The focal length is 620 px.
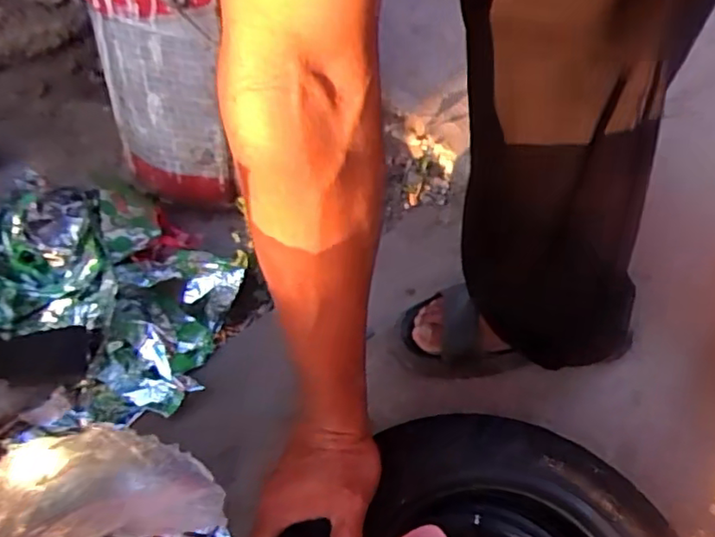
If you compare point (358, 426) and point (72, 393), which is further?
point (72, 393)

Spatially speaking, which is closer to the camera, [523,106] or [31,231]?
[523,106]

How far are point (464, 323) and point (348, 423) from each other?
0.305m

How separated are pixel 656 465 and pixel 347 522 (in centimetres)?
40.4

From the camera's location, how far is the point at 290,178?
335 mm

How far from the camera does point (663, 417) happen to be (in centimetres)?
66.6

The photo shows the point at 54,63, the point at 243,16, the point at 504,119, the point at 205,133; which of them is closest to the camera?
the point at 243,16

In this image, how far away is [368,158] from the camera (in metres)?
0.353

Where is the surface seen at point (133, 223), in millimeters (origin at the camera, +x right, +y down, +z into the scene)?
(-295, -57, 843)

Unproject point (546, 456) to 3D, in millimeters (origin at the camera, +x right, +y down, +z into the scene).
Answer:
(158, 157, 493)

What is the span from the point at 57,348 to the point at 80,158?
371 mm

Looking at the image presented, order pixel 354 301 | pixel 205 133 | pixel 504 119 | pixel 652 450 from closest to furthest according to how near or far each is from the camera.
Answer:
pixel 354 301, pixel 504 119, pixel 652 450, pixel 205 133

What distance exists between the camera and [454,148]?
3.189 ft

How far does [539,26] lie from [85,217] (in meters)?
0.566

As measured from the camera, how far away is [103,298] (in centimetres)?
77.6

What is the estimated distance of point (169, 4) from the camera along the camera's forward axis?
67.5 cm

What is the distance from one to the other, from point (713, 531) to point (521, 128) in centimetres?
45.1

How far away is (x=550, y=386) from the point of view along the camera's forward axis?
708 millimetres

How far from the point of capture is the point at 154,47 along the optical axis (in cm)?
72.3

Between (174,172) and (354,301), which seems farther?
(174,172)

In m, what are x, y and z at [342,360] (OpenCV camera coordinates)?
(-0.009, 0.063, 0.415)

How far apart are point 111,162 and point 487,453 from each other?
30.59 inches

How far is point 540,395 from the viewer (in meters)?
0.703
